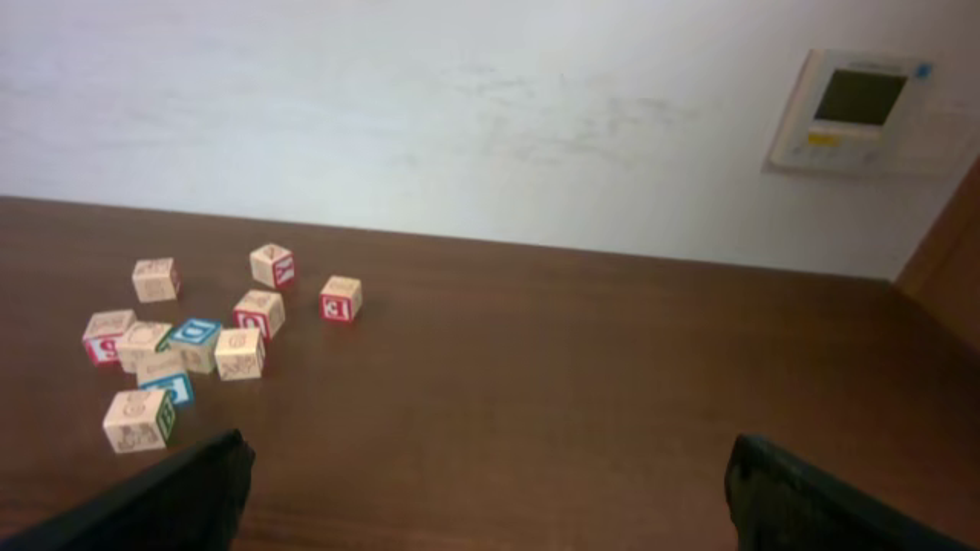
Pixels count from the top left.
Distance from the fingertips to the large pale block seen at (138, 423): 32.7 centimetres.
